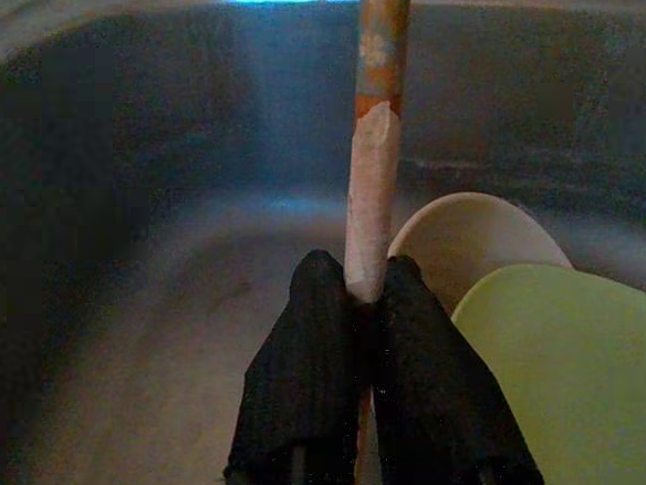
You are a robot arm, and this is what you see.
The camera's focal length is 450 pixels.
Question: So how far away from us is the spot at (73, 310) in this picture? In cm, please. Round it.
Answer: ~26 centimetres.

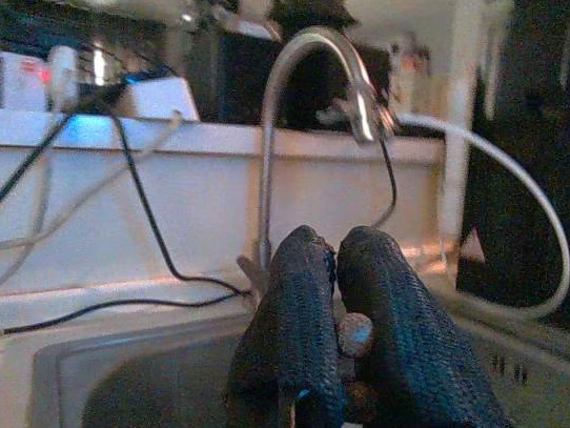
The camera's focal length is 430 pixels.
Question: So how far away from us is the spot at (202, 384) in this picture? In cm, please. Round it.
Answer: ~48 centimetres.

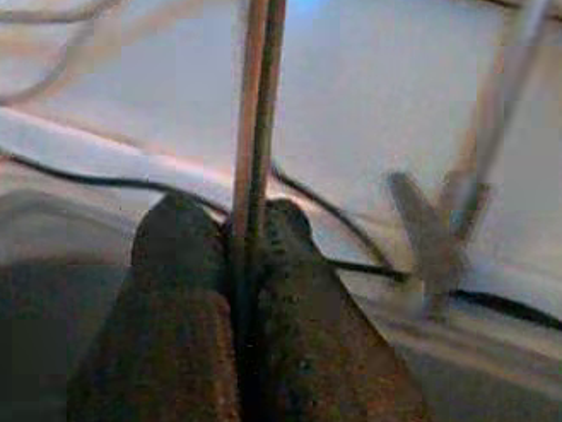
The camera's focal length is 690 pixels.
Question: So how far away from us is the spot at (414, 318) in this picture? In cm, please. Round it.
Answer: ~43 centimetres.

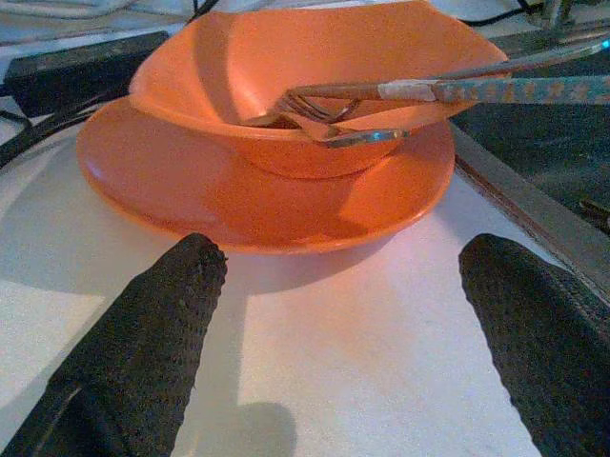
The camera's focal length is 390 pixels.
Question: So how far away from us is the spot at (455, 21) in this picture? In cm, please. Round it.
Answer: ~22 centimetres.

